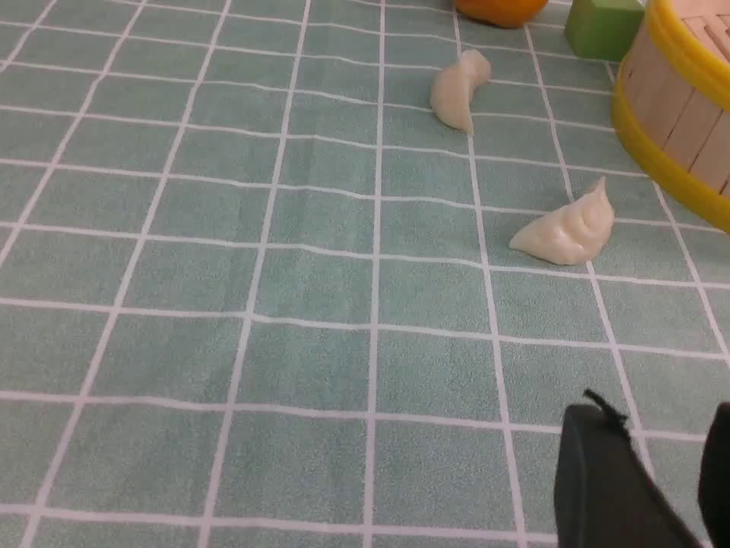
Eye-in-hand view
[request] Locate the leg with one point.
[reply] There isn't a leg in this view.
[request] Can the camera see the white dumplings right now? True or false?
[reply] True
